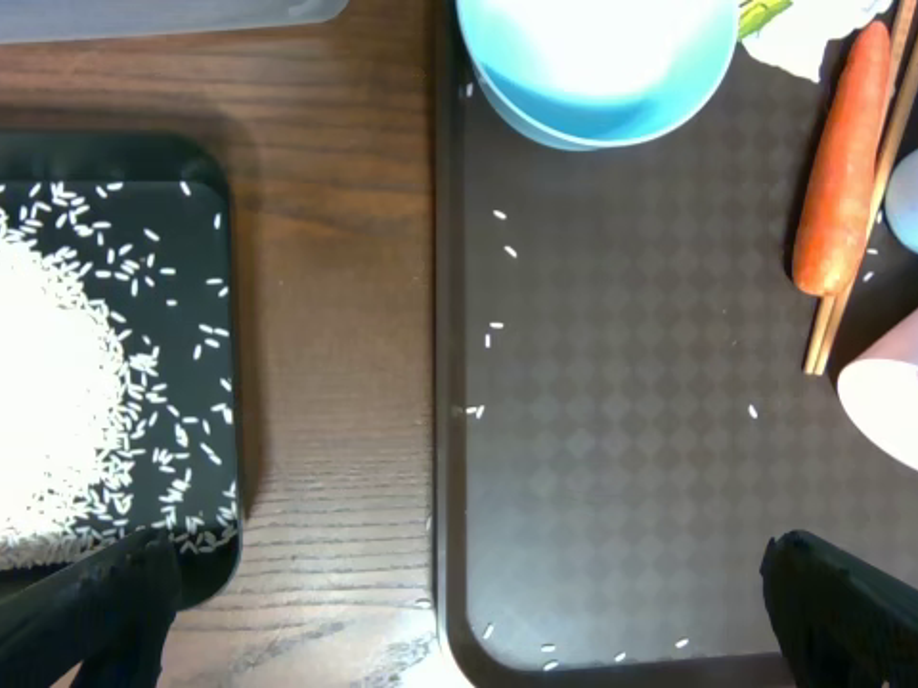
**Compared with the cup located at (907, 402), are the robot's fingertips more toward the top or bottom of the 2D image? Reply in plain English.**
The robot's fingertips are closer to the bottom edge than the cup located at (907, 402).

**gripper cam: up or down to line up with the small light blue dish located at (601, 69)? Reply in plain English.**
Up, as the camera sees it.

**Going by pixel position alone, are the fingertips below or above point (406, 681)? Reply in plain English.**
The fingertips appear above point (406, 681) in the shot.

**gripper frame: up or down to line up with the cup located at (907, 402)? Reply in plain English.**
Move the gripper down.

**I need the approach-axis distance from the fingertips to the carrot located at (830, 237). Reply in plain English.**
21 cm along the approach axis.

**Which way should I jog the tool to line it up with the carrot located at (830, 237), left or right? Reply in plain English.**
Right, judging by the image.

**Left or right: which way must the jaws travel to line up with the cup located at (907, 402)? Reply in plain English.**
Right!

